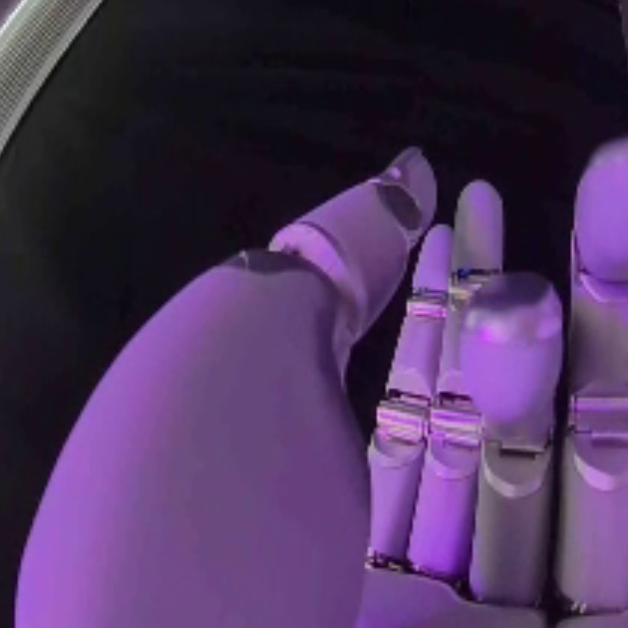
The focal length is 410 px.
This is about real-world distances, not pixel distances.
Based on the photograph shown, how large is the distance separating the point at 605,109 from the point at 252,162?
0.78 metres

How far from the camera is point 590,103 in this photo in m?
0.73

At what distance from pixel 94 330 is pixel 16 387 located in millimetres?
246

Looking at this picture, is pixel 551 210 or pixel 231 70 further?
pixel 231 70

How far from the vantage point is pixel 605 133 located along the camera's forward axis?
70.1 cm

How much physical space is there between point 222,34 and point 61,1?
26.13 inches

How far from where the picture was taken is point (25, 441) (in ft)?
2.48

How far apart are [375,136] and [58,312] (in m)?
0.76

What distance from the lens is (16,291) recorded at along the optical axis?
2.857ft

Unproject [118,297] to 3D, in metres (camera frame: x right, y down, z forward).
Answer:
(-0.412, -0.030, 0.806)

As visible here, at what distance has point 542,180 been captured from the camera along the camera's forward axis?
0.70 m

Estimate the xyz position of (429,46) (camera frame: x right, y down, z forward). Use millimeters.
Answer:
(259, -493, 840)

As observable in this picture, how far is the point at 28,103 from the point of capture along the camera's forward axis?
1077 millimetres

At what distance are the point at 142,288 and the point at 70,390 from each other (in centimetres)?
23.6

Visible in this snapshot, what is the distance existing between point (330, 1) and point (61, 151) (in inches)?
31.06

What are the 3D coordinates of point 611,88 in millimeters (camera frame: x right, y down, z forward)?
(678, -425, 735)

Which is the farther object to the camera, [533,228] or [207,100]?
[207,100]

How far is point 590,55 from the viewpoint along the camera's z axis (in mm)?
770

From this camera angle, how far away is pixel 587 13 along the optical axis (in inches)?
31.98

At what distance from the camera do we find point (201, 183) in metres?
0.84

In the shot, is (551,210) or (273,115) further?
(273,115)
